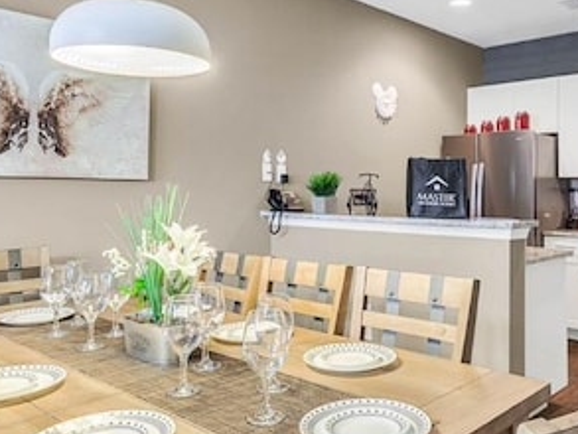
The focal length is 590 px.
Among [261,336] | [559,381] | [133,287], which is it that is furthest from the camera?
[559,381]

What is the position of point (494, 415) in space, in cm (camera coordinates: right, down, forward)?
(44, 43, 124)

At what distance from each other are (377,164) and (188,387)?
353 cm

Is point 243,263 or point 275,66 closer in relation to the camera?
point 243,263

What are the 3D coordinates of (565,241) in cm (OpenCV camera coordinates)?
(227, 20, 459)

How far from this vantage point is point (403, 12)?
15.8ft

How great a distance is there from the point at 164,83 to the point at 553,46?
377 centimetres

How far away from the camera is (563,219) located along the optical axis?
5.09 m

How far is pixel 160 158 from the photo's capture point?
3.51 m

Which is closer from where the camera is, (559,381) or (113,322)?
(113,322)

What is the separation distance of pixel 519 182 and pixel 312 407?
3.96 m

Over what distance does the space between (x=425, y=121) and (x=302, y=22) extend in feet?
5.24

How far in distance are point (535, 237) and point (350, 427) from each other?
3.91 m

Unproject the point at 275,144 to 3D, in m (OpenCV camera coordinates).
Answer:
(-0.07, -0.49, 4.04)

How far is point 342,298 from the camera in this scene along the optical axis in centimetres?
216

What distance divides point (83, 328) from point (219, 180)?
1729mm

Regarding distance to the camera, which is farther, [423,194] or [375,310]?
[423,194]

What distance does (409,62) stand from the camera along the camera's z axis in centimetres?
503

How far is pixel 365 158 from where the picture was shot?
469 centimetres

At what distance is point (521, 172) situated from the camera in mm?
4746

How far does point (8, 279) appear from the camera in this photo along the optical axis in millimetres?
2928

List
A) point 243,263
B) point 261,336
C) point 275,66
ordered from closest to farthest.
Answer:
point 261,336 < point 243,263 < point 275,66

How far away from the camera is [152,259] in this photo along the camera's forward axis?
175 centimetres
